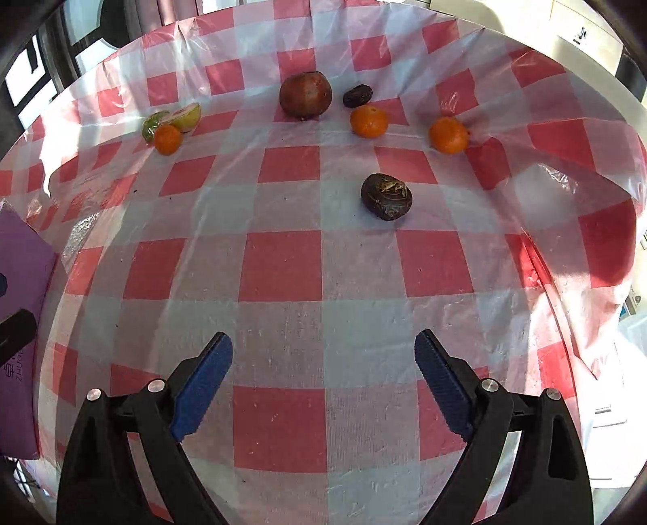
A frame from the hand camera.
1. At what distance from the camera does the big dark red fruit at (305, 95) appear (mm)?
231 mm
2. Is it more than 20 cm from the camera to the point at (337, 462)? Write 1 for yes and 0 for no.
0
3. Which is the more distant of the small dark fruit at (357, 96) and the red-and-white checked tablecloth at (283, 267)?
the small dark fruit
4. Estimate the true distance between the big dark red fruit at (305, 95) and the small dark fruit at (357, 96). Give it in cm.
7.6 cm
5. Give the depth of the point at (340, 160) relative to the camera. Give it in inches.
8.9 in
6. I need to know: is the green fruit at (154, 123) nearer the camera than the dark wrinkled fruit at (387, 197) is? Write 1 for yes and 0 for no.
0
